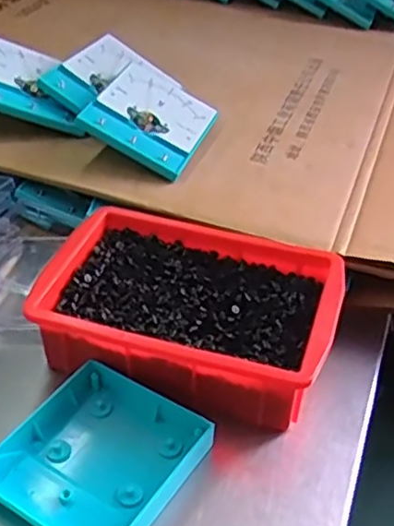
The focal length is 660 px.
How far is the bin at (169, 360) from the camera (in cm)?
48.4
